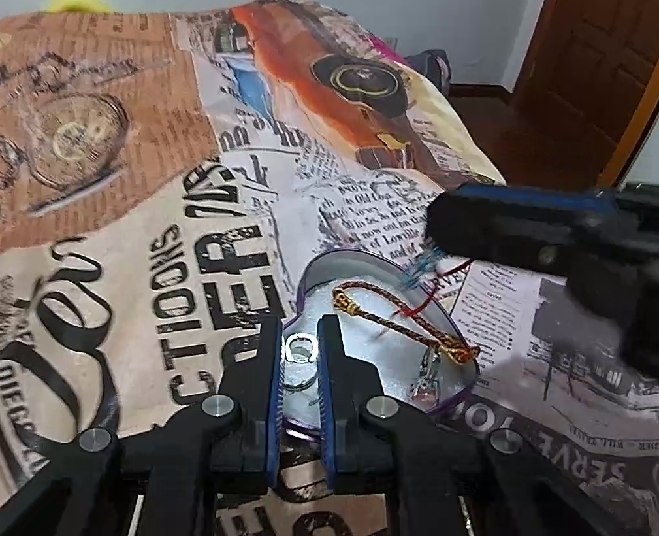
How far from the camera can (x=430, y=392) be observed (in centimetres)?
16.8

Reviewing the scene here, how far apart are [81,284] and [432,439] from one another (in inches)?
9.07

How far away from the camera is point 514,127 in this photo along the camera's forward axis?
1.804 m

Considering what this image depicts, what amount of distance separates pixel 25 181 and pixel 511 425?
47.2 cm

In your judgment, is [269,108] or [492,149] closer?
[269,108]

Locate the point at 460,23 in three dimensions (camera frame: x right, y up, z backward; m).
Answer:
(0.636, 1.113, -1.548)

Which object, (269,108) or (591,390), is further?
(269,108)

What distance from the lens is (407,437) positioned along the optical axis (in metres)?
0.074

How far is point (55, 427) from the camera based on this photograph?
0.160m

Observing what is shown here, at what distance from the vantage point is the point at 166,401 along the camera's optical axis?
16.8cm

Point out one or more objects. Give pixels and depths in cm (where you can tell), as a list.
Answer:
- silver ring (300, 350)
- small silver pendant (426, 382): 17.1 cm
- heart-shaped silver tin (373, 365)
- red string bracelet (428, 301)
- gold braided bracelet (397, 323)
- printed bedspread (93, 212): 33.2 cm

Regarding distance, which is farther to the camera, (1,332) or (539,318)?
(539,318)

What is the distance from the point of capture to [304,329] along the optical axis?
7.34 inches

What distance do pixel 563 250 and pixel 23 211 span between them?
1.437 feet

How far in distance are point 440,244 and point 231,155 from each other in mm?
275

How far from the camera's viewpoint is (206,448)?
0.070 metres

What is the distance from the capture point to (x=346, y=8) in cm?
129.6

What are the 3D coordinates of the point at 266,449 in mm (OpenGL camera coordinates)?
(-12, -36, -74)
